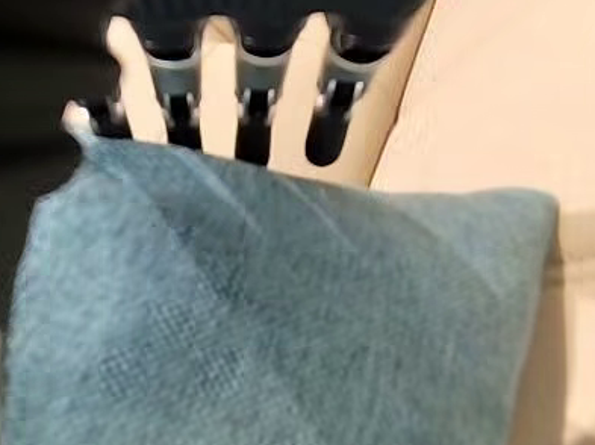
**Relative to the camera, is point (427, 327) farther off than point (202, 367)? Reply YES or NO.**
YES.

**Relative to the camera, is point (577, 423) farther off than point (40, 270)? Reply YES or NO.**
YES.

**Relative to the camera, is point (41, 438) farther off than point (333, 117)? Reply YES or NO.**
NO.

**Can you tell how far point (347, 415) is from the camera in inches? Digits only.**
4.6

